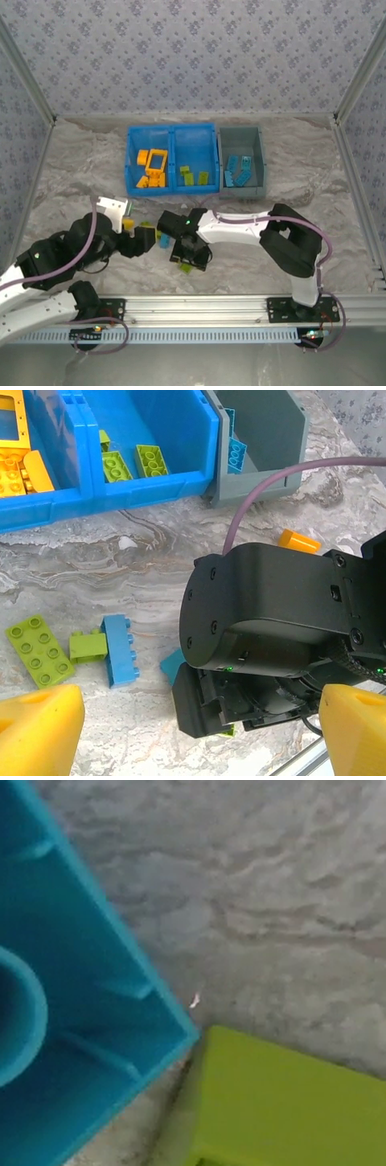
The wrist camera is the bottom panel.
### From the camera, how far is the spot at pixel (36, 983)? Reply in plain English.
The camera is separated from the spot at pixel (36, 983) by 5.6 cm.

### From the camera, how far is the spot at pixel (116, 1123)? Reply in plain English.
The camera is separated from the spot at pixel (116, 1123) by 8.5 cm.

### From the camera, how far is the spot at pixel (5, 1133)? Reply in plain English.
The camera is separated from the spot at pixel (5, 1133) by 6.3 cm.

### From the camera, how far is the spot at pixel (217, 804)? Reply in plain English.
The camera is separated from the spot at pixel (217, 804) by 6.2 cm.

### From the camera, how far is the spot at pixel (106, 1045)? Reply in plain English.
The camera is separated from the spot at pixel (106, 1045) by 6.6 cm.

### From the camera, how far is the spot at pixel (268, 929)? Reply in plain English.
The camera is separated from the spot at pixel (268, 929) by 6.8 cm.

